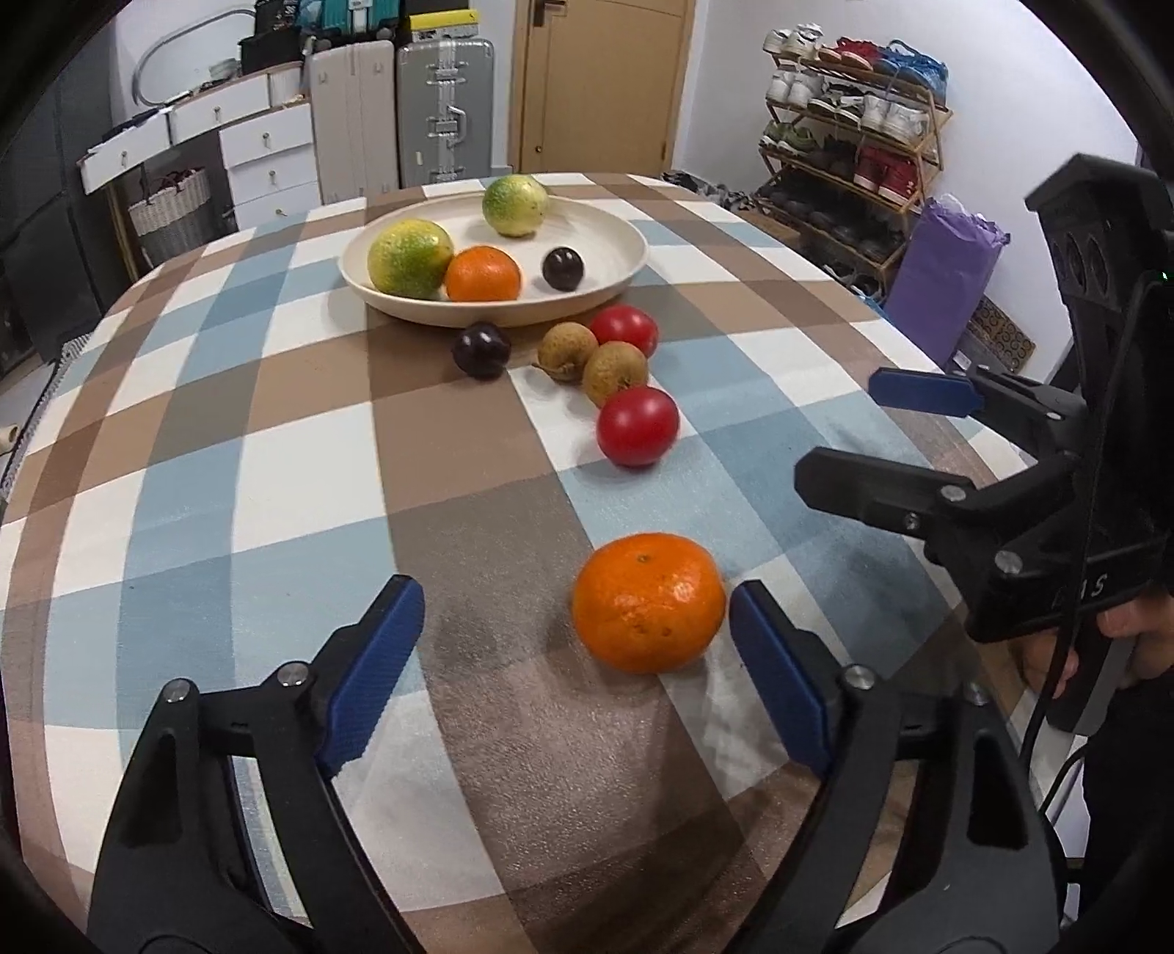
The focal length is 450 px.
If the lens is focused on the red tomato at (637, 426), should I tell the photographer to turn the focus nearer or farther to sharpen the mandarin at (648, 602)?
nearer
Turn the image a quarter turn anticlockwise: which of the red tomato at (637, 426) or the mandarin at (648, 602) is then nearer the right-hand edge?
the mandarin
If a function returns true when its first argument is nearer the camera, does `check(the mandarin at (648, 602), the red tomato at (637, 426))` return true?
yes
